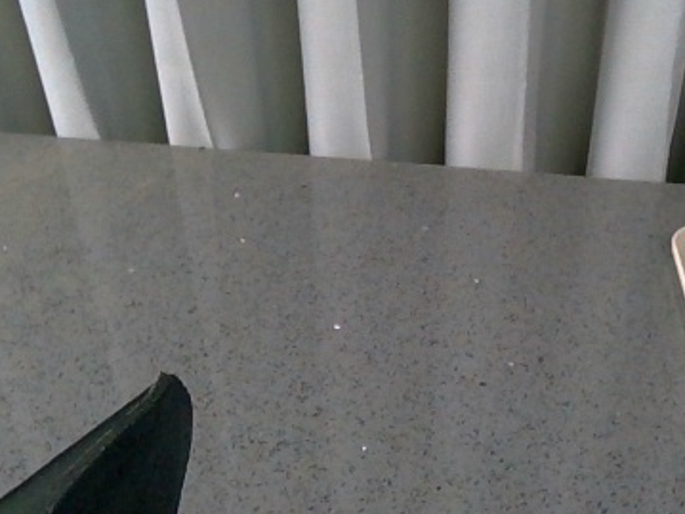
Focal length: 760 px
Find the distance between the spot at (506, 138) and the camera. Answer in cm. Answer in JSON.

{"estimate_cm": 67.1}

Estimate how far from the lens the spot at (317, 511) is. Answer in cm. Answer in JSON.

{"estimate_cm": 37.6}

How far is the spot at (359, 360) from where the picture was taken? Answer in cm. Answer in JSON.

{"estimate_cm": 47.0}

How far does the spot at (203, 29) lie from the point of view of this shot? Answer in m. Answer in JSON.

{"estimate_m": 0.658}

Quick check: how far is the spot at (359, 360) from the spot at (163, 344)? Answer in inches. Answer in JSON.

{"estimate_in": 4.9}

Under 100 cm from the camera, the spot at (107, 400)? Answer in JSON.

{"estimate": true}

